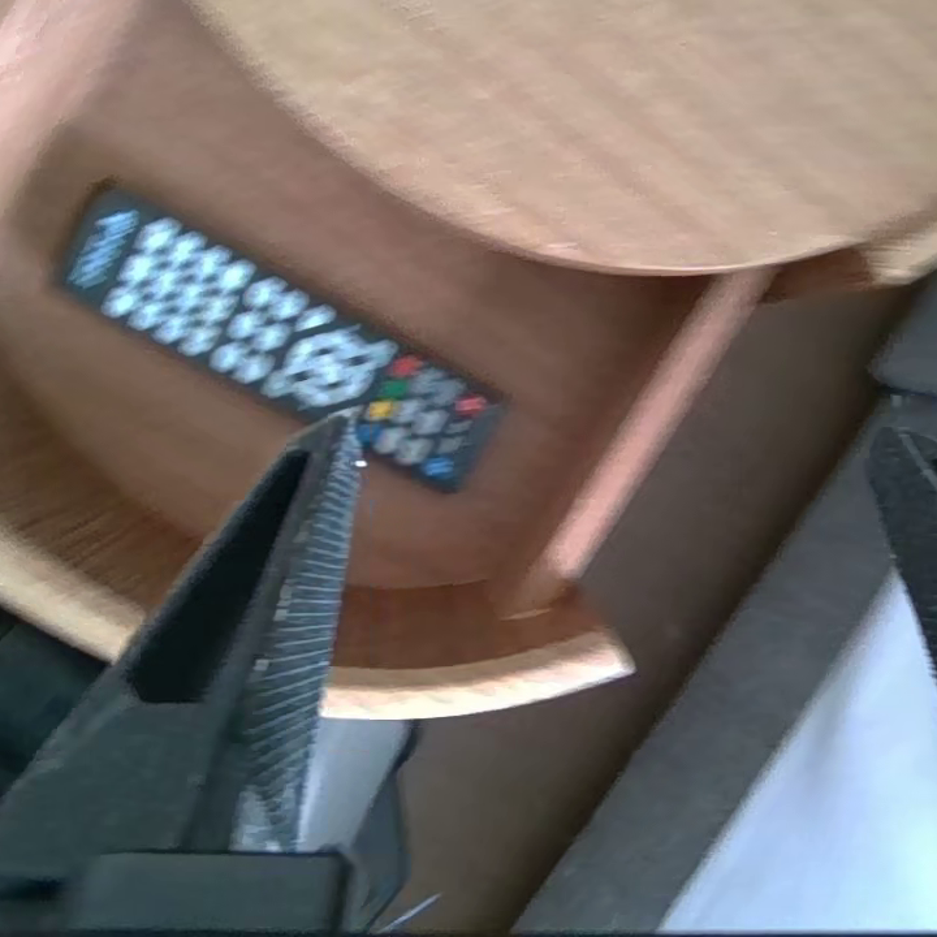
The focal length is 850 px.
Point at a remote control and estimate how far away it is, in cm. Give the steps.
Location: (151, 275)
Opposite edges: (75, 233), (482, 447)
Span in the image = √((482 - 75)² + (447 - 233)²) = 460 px
True span ≈ 18.5 cm
Depth = focal length · true span / span in the image = 850 · 18.5 / 460 = 34.2 cm
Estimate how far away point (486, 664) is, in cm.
29.5
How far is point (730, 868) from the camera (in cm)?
60.2
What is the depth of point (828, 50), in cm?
27.6
